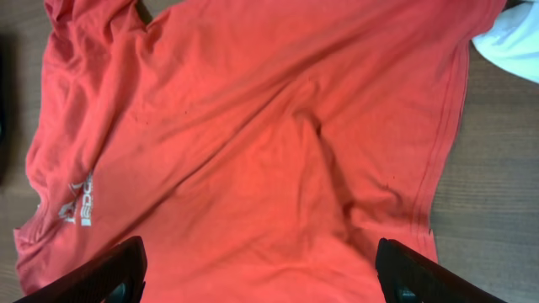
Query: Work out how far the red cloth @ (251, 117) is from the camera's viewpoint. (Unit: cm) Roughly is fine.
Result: Close to 32 cm.
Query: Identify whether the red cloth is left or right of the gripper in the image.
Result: It's left for the red cloth.
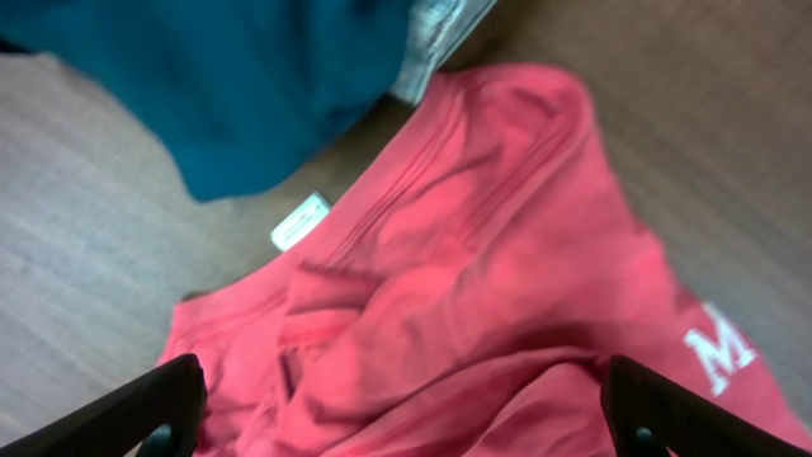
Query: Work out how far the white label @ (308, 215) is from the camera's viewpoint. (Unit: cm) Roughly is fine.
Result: Close to 21 cm.
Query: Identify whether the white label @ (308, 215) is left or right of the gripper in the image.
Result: It's left for the white label @ (308, 215).
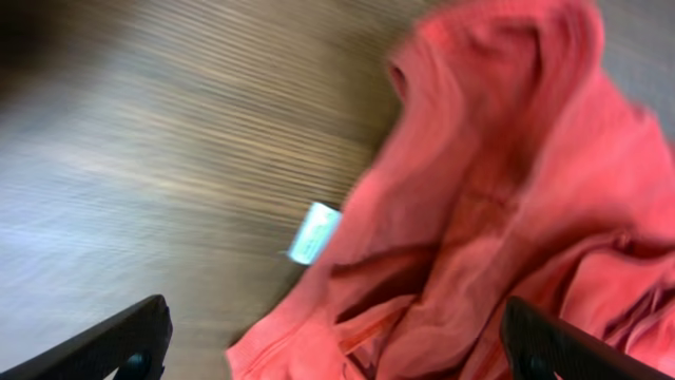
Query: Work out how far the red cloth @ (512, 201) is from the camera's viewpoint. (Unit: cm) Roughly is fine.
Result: Close to 17 cm.
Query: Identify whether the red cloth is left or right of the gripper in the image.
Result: It's right for the red cloth.
